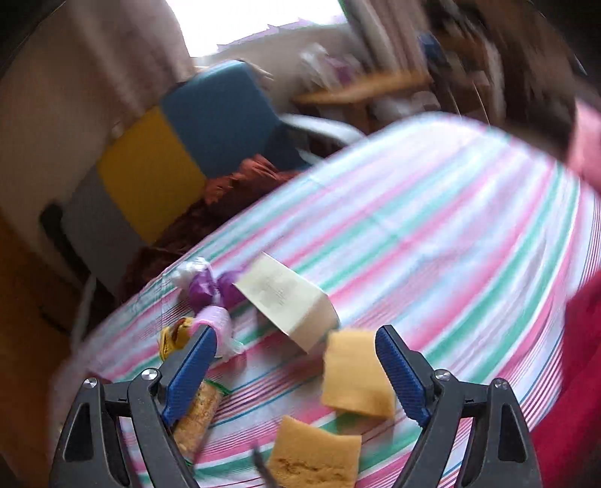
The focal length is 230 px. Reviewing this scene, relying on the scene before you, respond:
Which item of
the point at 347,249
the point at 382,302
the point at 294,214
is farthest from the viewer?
the point at 294,214

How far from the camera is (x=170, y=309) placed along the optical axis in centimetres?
34.2

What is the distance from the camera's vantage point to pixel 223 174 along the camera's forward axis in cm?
82.1

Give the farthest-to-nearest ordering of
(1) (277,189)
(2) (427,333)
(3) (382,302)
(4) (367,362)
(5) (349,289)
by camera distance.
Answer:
(1) (277,189) > (5) (349,289) > (3) (382,302) > (2) (427,333) > (4) (367,362)

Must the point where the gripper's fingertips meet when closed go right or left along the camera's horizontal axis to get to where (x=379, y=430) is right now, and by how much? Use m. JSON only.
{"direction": "right", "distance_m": 0.068}

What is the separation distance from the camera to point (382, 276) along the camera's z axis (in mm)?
239

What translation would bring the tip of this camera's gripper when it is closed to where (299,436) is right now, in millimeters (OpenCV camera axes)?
(2, 93, 6)

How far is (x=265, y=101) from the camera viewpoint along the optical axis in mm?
749

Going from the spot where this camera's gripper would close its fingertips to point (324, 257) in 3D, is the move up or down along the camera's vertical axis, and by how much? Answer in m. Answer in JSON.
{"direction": "up", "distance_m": 0.042}

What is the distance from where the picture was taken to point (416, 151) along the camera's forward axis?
1.176ft

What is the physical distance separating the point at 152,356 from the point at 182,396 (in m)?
0.302

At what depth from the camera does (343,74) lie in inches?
33.29

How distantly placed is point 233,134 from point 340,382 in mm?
885

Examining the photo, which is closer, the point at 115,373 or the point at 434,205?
the point at 434,205

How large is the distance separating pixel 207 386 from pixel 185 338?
0.201 ft

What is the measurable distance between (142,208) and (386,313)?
3.106 feet

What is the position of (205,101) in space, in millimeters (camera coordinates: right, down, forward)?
(-346, -616, 683)

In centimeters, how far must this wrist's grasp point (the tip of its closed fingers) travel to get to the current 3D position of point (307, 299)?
7.0

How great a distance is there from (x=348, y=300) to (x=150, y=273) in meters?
0.611

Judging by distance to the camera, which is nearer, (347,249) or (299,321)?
(299,321)

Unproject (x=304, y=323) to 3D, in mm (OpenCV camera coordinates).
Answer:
(8, 52, 191)

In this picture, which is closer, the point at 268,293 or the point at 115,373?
the point at 268,293

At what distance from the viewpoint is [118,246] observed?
2.634 ft

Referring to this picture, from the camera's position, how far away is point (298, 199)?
0.389m

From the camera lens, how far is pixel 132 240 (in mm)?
815

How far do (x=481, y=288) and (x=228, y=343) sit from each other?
270 mm

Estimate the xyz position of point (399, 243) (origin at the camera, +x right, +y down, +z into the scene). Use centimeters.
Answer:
(12.4, -2.2, 25.6)
